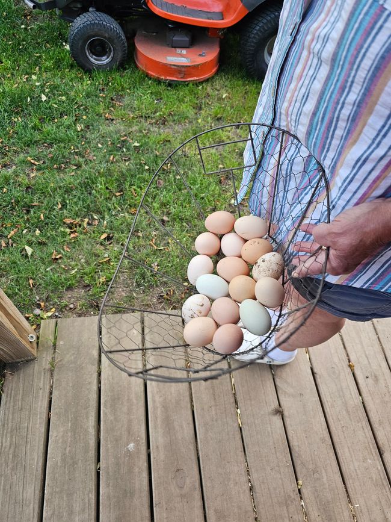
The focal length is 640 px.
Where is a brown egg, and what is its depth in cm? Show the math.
Pixel: (200, 331)
Endpoints: (184, 340), (215, 323)
Size in the image = √((215 - 184)² + (340 - 323)²) = 35 px
True size ≈ 5.0 cm
Depth = focal length · true size / size in the image = 640 · 5.0 / 35 = 91.4 cm
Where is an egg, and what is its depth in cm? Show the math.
Pixel: (255, 317)
Endpoints: (243, 301), (265, 333)
Size in the image = √((265 - 243)² + (333 - 301)²) = 39 px
True size ≈ 5.3 cm
Depth = focal length · true size / size in the image = 640 · 5.3 / 39 = 87.0 cm
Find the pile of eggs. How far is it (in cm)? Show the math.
Pixel: (232, 282)
Endpoints: (218, 351), (246, 216)
Size in the image = √((246 - 218)² + (351 - 216)²) = 138 px
True size ≈ 20.2 cm
Depth = focal length · true size / size in the image = 640 · 20.2 / 138 = 93.7 cm
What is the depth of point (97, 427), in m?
1.062
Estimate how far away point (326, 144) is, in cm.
77.0
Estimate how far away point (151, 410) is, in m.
1.075
